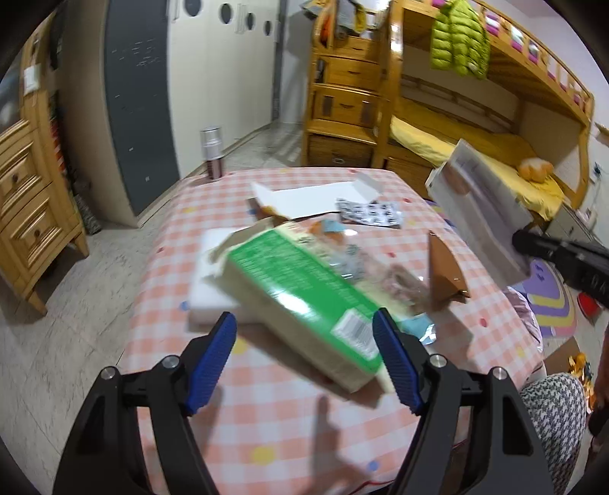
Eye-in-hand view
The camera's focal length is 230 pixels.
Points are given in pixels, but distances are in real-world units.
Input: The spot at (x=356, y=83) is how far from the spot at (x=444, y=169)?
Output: About 1878 mm.
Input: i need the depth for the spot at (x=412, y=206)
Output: It's about 362 mm away.
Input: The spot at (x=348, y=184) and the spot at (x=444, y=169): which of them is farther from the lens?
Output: My answer is the spot at (x=348, y=184).
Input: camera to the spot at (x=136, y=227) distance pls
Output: Roughly 912 mm from the viewpoint.
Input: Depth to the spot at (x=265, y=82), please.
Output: Estimated at 1739 mm.
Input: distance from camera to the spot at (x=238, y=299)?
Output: 172 mm.
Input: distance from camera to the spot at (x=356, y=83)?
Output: 1466 mm or so.
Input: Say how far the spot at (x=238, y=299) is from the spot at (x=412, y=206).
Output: approx 324 mm
